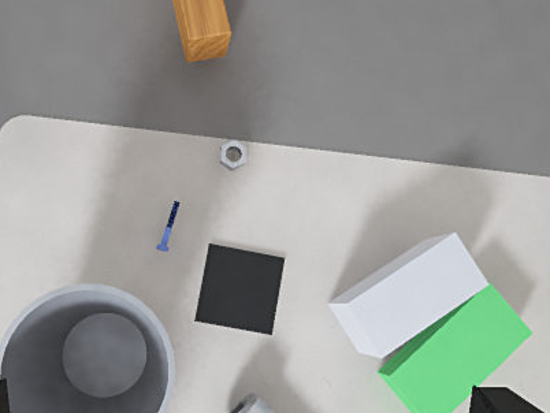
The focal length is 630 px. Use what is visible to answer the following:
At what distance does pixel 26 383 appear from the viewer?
0.979ft

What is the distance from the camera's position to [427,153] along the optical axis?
1.410 feet

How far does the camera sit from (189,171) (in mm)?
399

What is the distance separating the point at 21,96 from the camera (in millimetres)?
387

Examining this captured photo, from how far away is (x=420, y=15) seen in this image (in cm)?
44.4

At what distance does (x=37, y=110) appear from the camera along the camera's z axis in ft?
1.271

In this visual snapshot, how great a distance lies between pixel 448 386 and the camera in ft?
1.262

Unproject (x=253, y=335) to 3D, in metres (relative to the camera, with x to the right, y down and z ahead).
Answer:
(-0.013, 0.081, 0.390)

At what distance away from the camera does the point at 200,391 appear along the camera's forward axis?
0.380m
